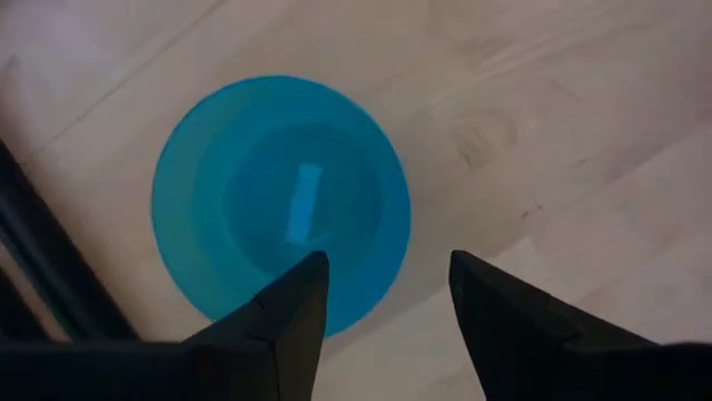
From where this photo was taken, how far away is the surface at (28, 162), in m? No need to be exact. 0.23
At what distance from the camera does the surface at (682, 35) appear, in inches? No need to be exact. 7
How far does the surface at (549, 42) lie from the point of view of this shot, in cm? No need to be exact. 18
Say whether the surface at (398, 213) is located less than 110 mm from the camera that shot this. no
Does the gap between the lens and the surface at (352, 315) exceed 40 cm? no
